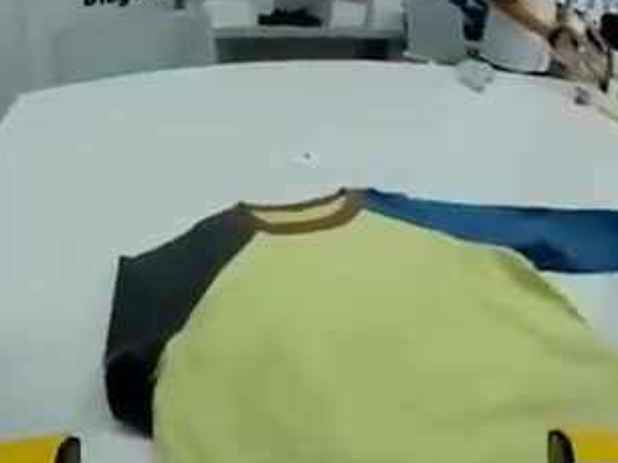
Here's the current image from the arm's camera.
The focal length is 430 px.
Q1. how far between the yellow T-shirt at (388, 431) and the white table at (146, 148)
A1. 488 millimeters

Q2. Need depth of the yellow T-shirt at (388, 431) from the camera.
A2. 238 millimeters

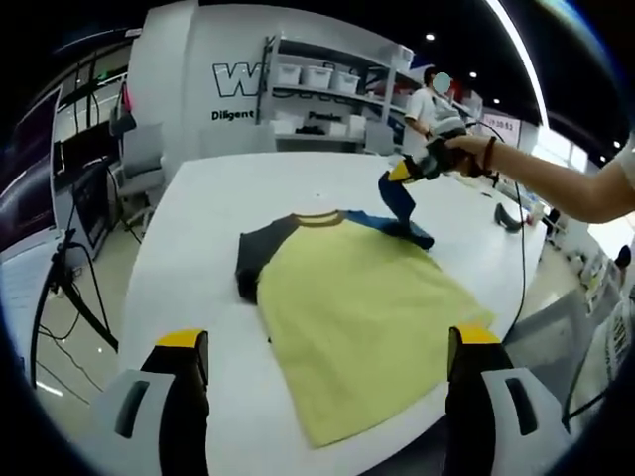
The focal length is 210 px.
Q3. how far between point (417, 213) and the yellow T-shirt at (357, 307)
A3. 447 millimeters

Q4. Need depth of point (489, 194) from the camera.
A4. 1151 millimeters

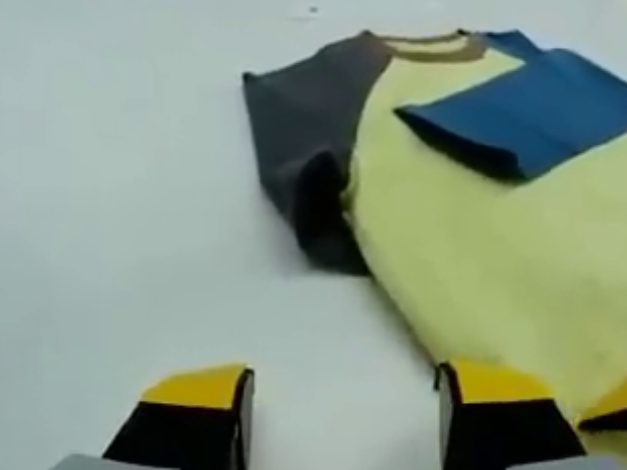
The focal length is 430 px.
Q5. how far between the white table at (23, 218) and the yellow T-shirt at (567, 249)
A5. 284 millimeters

Q6. Need depth of the grey sleeve at (295, 128) from the camera.
A6. 243 millimeters

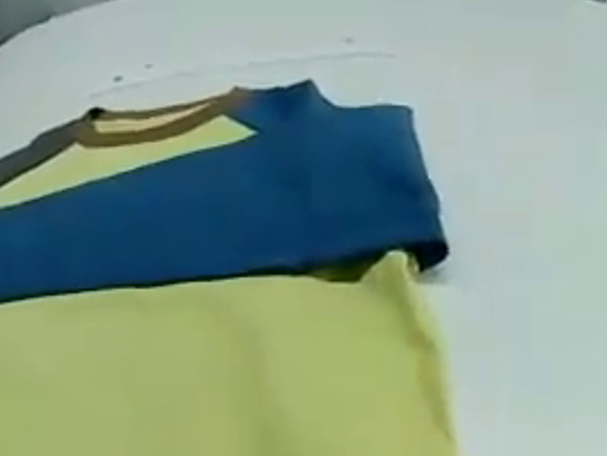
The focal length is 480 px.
Q7. how far between point (10, 154) and point (287, 154)
A7. 254 millimeters

Q8. Need depth of point (179, 21) from the camera.
A8. 611 millimeters

